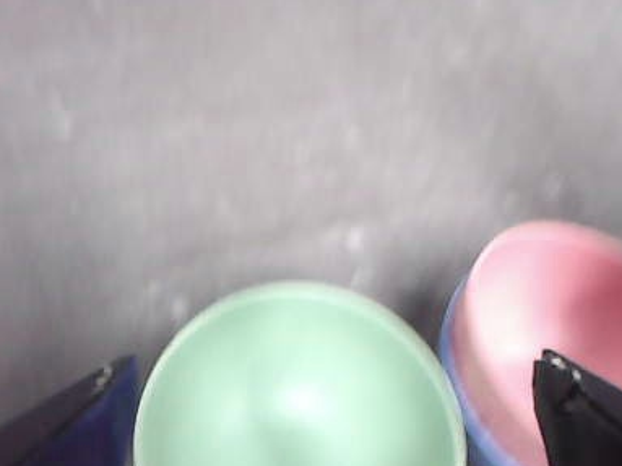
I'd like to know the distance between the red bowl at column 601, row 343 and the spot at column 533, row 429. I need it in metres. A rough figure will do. 0.13 m
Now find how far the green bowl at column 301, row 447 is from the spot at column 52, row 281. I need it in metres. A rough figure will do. 0.17 m
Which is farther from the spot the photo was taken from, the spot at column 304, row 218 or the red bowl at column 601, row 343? The spot at column 304, row 218
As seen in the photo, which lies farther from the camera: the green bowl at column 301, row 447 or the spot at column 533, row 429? The green bowl at column 301, row 447
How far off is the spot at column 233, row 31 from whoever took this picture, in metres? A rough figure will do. 0.59 m
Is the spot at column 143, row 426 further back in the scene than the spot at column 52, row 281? No
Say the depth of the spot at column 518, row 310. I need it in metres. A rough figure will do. 0.43 m
